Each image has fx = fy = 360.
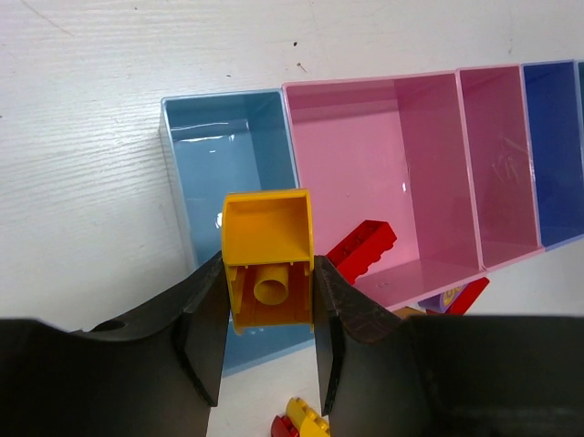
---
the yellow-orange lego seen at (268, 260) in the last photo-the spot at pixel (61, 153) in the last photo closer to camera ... the yellow-orange lego seen at (268, 260) in the last photo
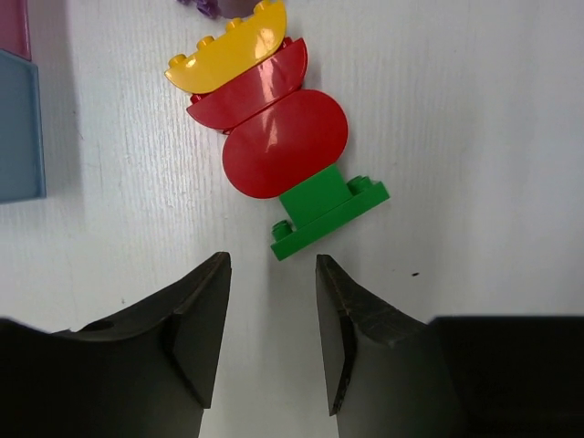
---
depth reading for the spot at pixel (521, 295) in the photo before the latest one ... 41.7 centimeters
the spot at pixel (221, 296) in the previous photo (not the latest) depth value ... 11.7 centimeters
